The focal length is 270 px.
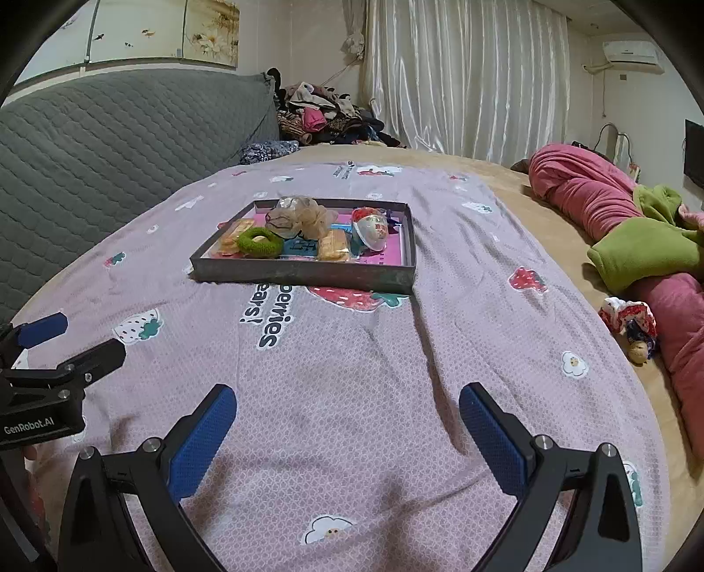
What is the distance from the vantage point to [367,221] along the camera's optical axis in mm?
357

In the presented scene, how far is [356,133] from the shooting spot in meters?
1.68

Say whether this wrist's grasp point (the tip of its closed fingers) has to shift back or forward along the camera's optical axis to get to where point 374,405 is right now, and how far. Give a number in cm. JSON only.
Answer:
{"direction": "forward", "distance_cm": 5.6}

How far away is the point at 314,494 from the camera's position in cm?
13.3

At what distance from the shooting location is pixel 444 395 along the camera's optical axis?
189 millimetres

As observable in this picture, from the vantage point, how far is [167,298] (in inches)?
11.67

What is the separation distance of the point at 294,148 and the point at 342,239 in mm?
1311

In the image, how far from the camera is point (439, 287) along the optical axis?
1.009ft

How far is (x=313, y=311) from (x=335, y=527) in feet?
0.67

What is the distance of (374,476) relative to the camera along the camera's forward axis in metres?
0.14

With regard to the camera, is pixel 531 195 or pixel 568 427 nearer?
pixel 568 427

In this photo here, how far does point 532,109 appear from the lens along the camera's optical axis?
1.70 meters

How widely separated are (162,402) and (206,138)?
116.5cm

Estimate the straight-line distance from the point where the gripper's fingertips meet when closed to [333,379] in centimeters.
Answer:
7.7

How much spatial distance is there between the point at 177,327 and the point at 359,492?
0.25m

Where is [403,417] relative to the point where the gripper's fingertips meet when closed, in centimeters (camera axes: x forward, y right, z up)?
(4.8, 3.7, -4.1)

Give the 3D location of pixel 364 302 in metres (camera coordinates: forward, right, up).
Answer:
(0.299, 0.017, 0.006)

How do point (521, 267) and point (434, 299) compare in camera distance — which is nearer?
point (434, 299)

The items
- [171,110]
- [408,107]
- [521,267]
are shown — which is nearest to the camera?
[521,267]

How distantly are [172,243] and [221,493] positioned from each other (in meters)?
0.46

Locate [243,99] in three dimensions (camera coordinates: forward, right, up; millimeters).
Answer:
(1077, -586, 1147)

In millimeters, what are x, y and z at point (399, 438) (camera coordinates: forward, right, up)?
(165, 33, -89)

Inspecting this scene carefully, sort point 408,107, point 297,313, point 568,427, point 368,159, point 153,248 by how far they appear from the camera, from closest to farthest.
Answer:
point 568,427, point 297,313, point 153,248, point 368,159, point 408,107

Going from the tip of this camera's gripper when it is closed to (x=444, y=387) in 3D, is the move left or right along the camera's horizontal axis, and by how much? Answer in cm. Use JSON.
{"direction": "right", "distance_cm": 7.1}

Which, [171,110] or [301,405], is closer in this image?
[301,405]

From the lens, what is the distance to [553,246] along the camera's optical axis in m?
0.44

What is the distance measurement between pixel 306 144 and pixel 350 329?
1.76m
